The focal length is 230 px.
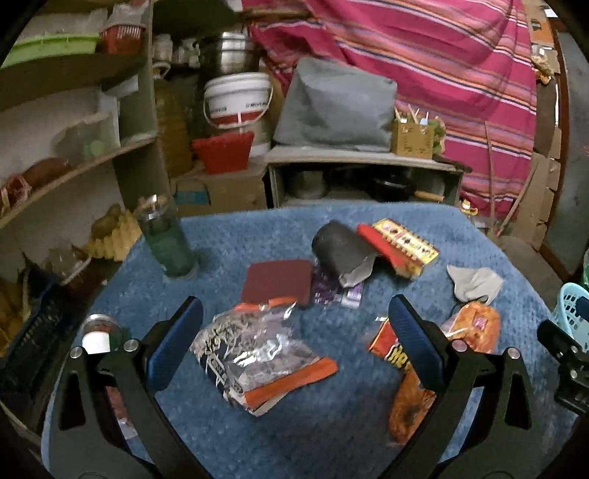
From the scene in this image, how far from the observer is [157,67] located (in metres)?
0.58

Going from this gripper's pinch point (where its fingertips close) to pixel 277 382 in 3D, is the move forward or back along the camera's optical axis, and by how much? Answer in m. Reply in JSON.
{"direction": "forward", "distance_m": 0.026}

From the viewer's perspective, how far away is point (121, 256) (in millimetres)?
502

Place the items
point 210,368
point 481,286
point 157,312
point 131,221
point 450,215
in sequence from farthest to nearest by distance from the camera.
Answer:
point 131,221 → point 450,215 → point 157,312 → point 481,286 → point 210,368

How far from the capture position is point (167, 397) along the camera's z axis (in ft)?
0.51

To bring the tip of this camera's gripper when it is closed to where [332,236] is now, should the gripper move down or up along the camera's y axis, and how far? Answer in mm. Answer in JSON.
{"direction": "up", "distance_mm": 33}

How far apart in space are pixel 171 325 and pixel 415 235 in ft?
1.18

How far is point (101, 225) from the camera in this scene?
1.760 feet

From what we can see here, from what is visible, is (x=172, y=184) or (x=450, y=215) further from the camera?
(x=172, y=184)

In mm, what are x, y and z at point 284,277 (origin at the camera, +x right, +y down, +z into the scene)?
(-12, 52, 275)

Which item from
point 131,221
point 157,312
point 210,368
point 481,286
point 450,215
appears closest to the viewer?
point 210,368

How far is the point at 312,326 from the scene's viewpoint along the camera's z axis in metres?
0.24

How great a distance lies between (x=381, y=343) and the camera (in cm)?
19.2

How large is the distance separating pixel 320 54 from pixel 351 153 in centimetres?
53.7

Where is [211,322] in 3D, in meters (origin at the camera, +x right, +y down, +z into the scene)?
(-0.099, 0.104, 0.245)

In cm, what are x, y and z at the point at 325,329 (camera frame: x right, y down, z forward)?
(3.4, 10.4, 23.3)

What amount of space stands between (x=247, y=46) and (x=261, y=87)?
21.5 cm

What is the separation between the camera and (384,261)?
321 millimetres

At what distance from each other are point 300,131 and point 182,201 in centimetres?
54.0

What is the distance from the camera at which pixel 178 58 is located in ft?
2.37

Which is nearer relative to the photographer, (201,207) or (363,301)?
(363,301)

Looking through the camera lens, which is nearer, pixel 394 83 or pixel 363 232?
pixel 363 232

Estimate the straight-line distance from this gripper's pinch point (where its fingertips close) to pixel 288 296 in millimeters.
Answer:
133

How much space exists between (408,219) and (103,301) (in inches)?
22.32

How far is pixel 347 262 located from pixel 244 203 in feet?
1.68

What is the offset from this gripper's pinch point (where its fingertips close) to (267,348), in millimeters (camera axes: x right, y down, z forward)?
(-24, 64, 51)

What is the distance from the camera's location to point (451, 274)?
0.871 ft
